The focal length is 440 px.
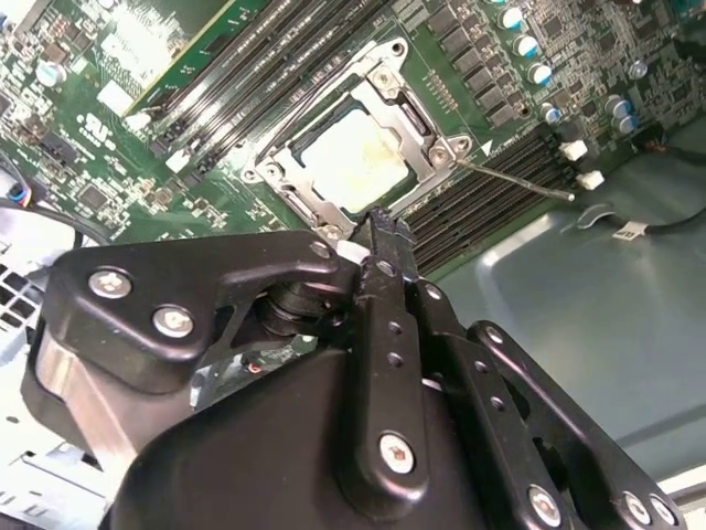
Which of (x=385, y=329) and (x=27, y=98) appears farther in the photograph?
(x=27, y=98)

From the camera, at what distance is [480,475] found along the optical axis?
71 millimetres

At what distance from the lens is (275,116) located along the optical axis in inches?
8.20

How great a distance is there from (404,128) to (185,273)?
0.153 meters

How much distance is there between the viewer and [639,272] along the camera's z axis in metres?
0.186

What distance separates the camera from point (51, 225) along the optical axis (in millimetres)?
255

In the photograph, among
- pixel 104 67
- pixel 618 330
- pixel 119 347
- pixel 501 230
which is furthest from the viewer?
pixel 501 230

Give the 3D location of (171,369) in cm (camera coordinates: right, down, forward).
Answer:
(-2.7, 1.6, 6.5)

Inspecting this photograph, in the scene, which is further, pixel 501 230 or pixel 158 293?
pixel 501 230

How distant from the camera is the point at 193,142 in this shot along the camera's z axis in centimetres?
21.0

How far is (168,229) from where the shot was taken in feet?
0.799

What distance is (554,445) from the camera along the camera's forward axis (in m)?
0.096

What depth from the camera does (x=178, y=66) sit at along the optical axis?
0.171 meters

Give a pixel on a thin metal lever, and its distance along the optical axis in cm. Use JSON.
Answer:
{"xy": [520, 180], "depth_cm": 22.6}

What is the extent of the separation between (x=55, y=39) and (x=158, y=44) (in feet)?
0.146

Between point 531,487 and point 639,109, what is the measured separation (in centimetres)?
21.4

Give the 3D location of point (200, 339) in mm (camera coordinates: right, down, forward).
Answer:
(-24, 12, 69)

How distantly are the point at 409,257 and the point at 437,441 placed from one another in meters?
0.074
